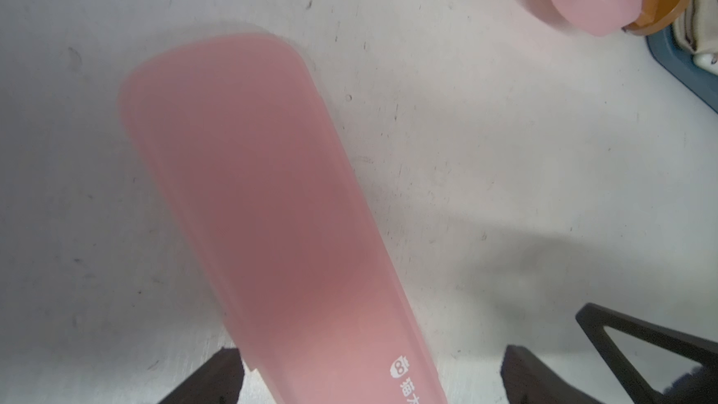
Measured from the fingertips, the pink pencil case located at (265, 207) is 0.075 metres away.
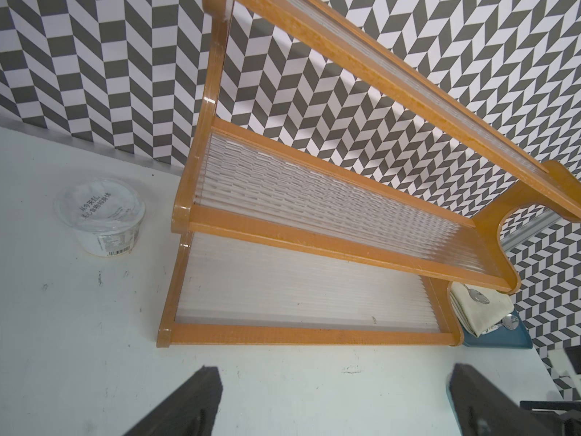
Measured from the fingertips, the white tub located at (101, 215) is 0.280 metres away.
